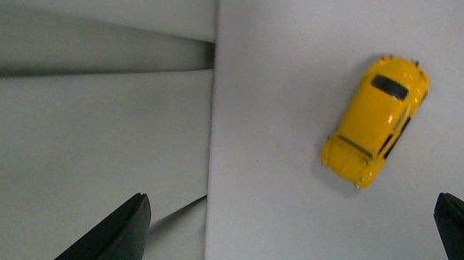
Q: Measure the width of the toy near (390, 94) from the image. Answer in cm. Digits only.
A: 4.2
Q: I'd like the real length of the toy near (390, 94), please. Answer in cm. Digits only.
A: 10.2
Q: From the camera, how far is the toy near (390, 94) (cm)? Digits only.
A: 24.6
